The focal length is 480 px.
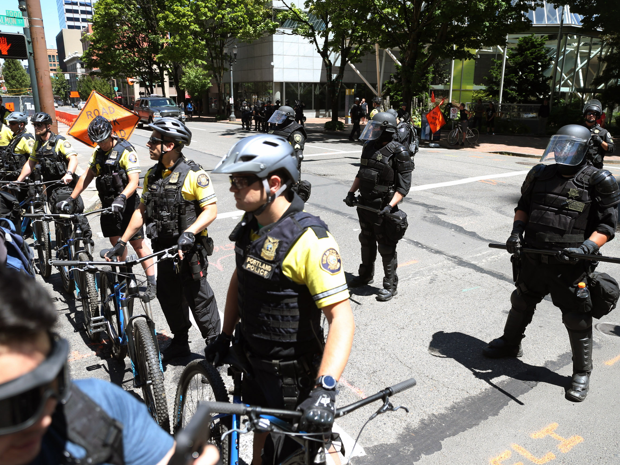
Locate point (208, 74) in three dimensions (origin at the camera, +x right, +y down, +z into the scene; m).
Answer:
(-9.01, -14.03, 42.90)

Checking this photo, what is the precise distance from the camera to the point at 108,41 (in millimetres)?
42056

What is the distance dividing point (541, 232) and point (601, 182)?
587 mm

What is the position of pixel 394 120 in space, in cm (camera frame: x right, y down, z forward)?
(101, -132, 566)

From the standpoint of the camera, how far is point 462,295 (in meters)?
5.90

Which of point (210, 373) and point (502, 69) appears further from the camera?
point (502, 69)

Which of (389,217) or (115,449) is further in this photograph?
(389,217)

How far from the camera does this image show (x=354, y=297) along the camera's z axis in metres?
5.92

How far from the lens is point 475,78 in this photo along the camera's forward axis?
34.9 m

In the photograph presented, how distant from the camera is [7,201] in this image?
6137mm

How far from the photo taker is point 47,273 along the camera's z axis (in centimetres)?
652

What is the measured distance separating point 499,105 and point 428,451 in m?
26.7

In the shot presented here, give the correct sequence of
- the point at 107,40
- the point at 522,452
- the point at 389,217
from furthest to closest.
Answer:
the point at 107,40 > the point at 389,217 > the point at 522,452

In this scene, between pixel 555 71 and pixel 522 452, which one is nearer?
pixel 522 452

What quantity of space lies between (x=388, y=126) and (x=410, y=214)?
4.05 m

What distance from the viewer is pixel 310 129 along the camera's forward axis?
96.8 ft

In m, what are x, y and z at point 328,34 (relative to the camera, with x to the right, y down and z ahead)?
(1.10, -11.56, 27.92)

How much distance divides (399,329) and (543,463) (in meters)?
2.05

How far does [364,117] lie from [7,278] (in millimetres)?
31238

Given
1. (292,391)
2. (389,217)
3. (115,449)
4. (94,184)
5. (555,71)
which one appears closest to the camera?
(115,449)

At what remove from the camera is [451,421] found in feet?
12.1

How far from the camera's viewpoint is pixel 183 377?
308cm

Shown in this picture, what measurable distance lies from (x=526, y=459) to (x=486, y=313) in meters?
2.34
